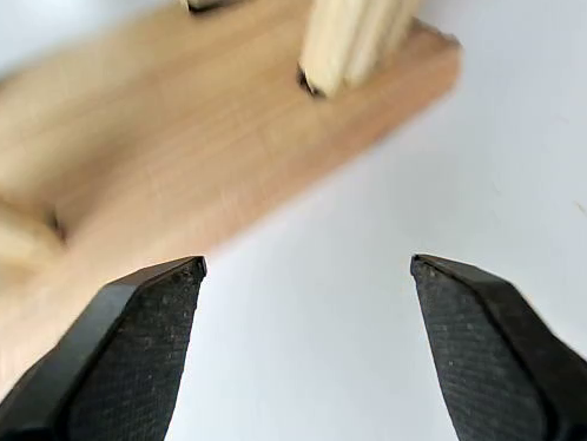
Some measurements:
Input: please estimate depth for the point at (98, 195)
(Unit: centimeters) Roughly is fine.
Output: 15
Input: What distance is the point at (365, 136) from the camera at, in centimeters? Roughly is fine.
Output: 17
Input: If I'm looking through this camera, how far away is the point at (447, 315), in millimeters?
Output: 79
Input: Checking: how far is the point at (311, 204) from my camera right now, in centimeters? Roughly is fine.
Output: 16
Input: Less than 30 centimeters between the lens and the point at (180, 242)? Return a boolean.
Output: true
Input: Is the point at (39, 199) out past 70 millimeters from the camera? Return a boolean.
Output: true
